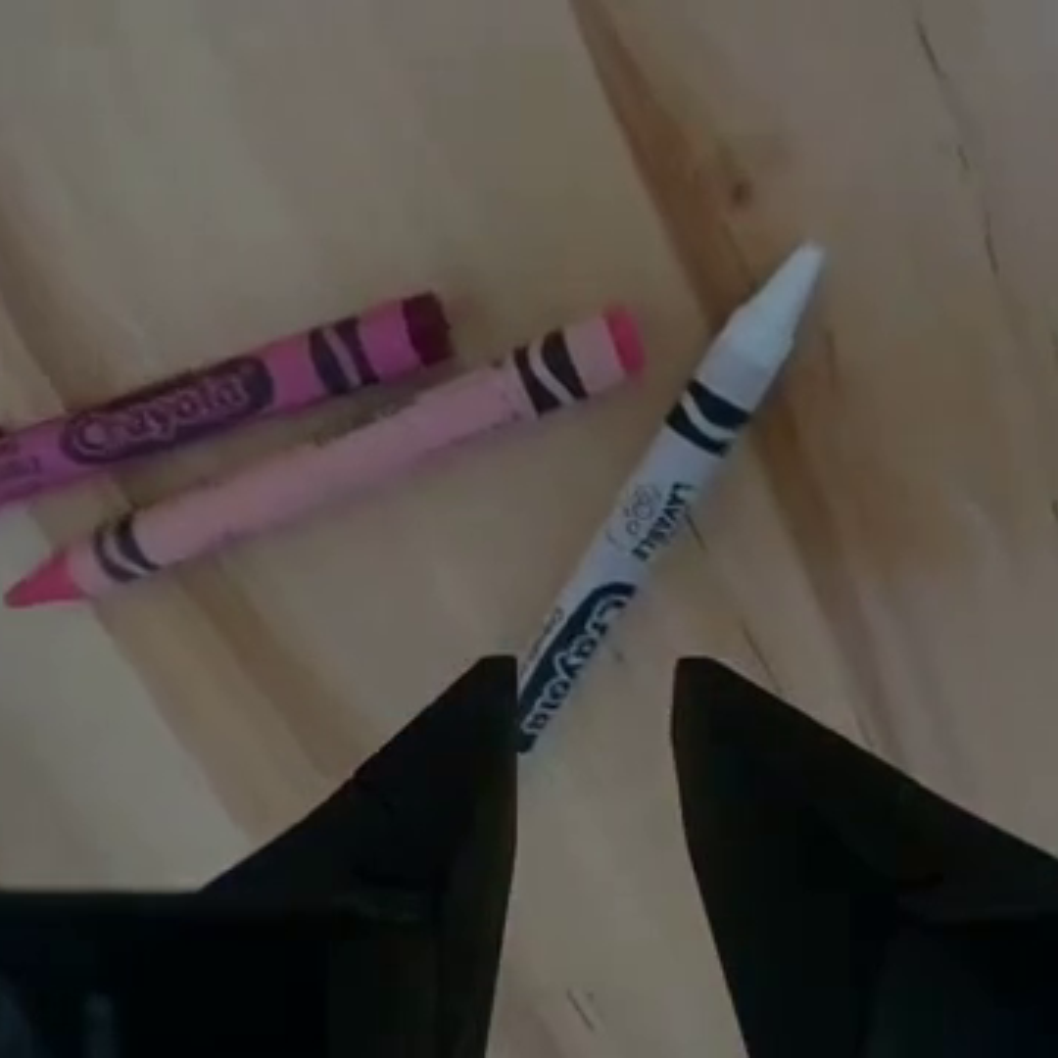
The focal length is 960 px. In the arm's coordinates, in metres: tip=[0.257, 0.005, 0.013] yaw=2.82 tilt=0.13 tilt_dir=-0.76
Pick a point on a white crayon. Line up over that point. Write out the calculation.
White crayon: at (653, 530)
Spot straight below the gripper: (618, 643)
Gap right in the picture: about 0.004 m
Gap up in the picture: about 0.016 m
Picture right, in the arm's axes = (cos(yaw), sin(yaw)) = (cos(2.82), sin(2.82)) = (-0.949, 0.316)
Picture up, in the arm's axes = (-sin(yaw), cos(yaw)) = (-0.316, -0.949)
Move = gap right * picture right + gap up * picture up = 0.004 * (-0.949, 0.316) + 0.016 * (-0.316, -0.949) = (-0.009, -0.014) m
Goal = tip + move = (0.257, 0.005) + (-0.009, -0.014) = (0.248, -0.009) m
Length of the move = sqrt((-0.009)^2 + (-0.014)^2) = 0.017 m
Lined up already (within 0.02 m)? 0.017 < 0.02, so yes
